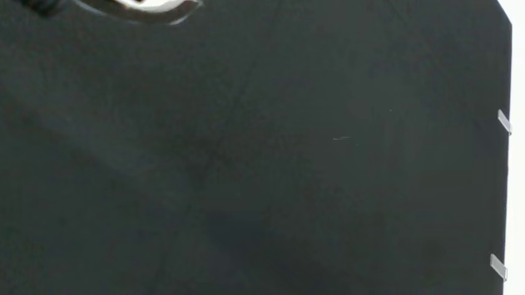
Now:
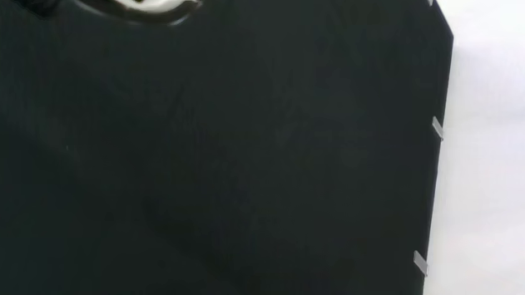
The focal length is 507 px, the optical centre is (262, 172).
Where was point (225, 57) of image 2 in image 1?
[278, 64]
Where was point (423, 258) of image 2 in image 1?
[501, 262]
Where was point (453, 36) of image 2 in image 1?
[511, 26]
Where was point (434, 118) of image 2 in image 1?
[500, 111]
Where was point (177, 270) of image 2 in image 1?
[245, 285]
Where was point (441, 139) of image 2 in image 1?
[509, 133]
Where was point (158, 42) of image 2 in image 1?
[211, 55]
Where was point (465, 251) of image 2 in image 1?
out of view
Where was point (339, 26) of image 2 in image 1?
[392, 23]
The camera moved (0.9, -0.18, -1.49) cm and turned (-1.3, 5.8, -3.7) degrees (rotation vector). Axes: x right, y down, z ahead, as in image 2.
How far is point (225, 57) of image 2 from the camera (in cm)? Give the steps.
In image 1: (278, 64)
Lens distortion: small
Without the rotation = (278, 64) rotated by (1.3, -5.8, 3.7) degrees = (234, 51)
Shift in x = 234 − 225 = 9 px, too small to triangulate
Estimated depth ≈ 48.5 cm
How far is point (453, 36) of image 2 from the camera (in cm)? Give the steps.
In image 1: (511, 26)
Lens distortion: small
Without the rotation = (511, 26) rotated by (1.3, -5.8, 3.7) degrees = (460, 34)
Shift in x = 460 − 453 = 7 px, too small to triangulate
Estimated depth ≈ 103.9 cm
